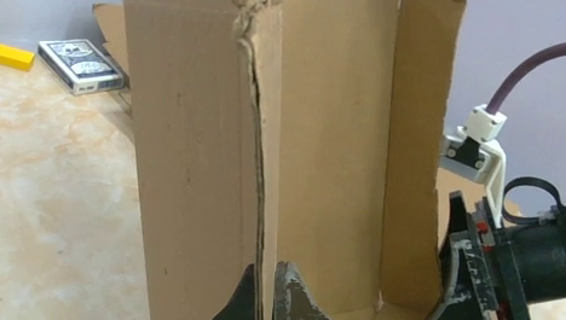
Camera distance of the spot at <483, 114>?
34.5 cm

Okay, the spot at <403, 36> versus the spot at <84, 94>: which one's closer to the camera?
the spot at <403, 36>

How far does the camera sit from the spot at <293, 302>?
10.8 cm

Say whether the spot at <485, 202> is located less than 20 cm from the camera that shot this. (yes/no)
no

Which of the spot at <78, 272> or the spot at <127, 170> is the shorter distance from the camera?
the spot at <78, 272>

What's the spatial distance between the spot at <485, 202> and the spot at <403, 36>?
12.9 cm

